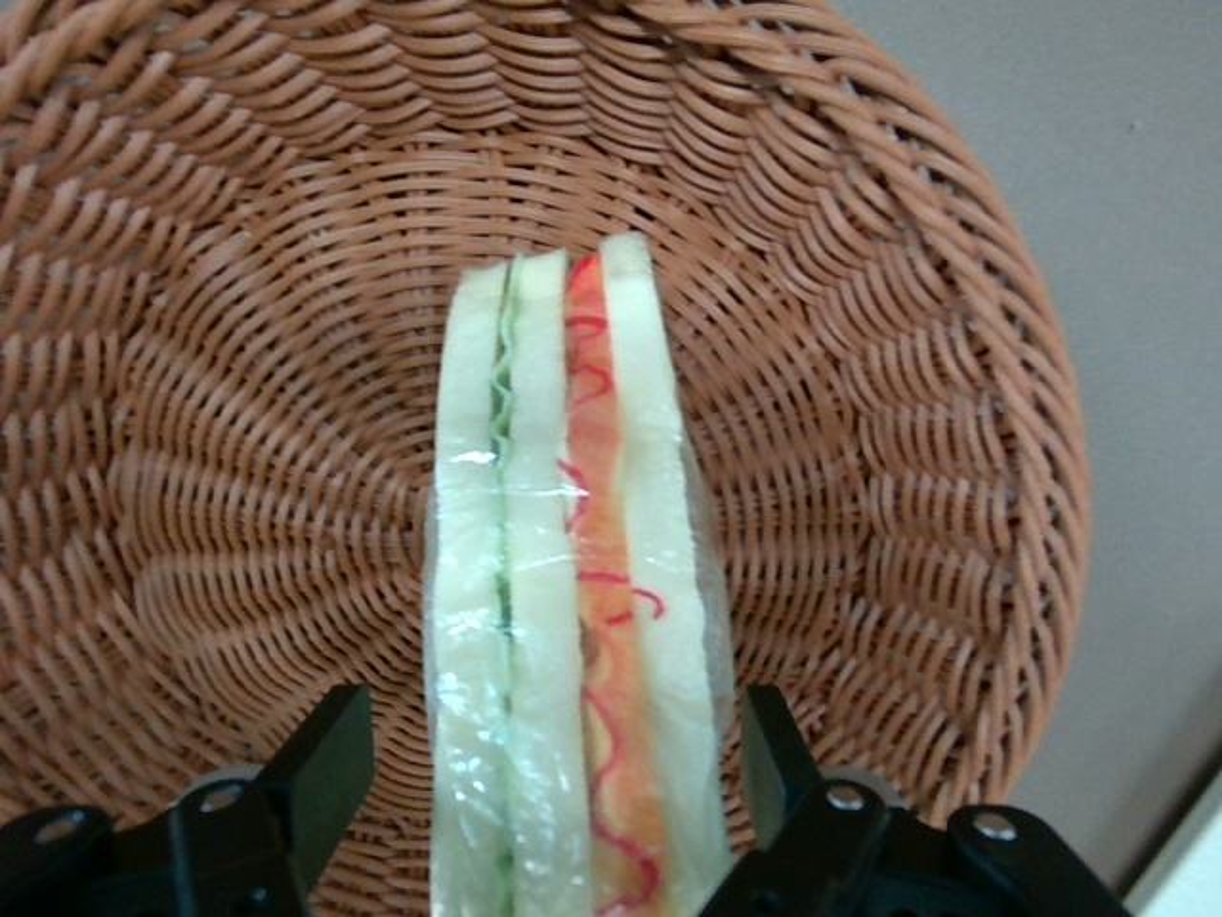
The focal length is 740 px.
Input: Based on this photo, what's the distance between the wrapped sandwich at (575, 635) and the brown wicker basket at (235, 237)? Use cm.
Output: About 14.6 cm, straight-line.
